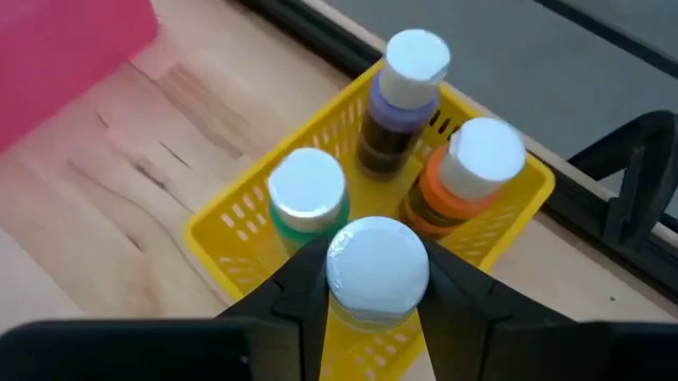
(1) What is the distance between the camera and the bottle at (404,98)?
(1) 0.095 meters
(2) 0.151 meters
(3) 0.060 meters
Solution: (2) 0.151 meters
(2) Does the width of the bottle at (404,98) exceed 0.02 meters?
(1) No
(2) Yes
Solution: (2) Yes
